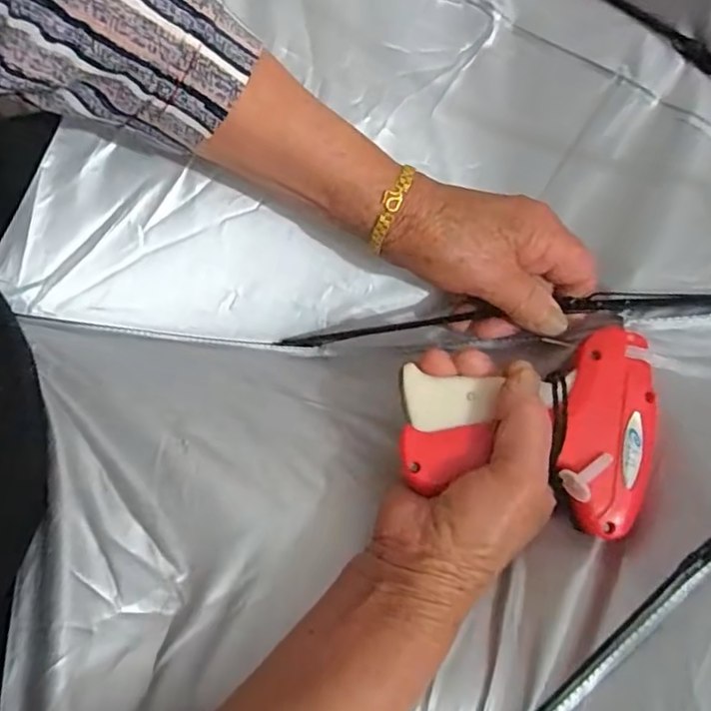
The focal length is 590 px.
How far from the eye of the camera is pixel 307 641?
0.815ft

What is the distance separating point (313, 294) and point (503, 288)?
127mm

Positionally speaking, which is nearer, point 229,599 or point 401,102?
point 229,599

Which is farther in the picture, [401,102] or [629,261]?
[401,102]

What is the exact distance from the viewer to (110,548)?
28.6 cm

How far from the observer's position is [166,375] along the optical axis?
0.35 metres

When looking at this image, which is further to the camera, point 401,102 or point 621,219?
point 401,102

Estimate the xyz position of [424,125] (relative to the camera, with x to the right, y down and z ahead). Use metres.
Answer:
(0.044, -0.145, 0.373)

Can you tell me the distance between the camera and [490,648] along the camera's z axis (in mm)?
281

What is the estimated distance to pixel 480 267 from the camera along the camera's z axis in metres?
0.28

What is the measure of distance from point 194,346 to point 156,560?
13.0 cm

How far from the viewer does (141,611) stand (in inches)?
10.95

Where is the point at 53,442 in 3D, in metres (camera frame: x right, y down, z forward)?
(-0.154, 0.045, 0.301)

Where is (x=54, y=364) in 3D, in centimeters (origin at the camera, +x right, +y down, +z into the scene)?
(-16.9, 0.5, 33.0)

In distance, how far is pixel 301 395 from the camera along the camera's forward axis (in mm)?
357

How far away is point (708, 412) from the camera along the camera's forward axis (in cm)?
28.8

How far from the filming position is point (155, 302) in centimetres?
36.0

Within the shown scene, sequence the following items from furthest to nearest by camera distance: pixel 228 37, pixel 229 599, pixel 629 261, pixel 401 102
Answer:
1. pixel 401 102
2. pixel 629 261
3. pixel 229 599
4. pixel 228 37

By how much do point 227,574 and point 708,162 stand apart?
0.33m

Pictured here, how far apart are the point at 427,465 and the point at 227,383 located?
5.40 inches

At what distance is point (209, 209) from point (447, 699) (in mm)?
290

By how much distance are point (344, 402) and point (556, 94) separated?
0.23 m

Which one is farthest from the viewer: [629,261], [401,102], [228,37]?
[401,102]
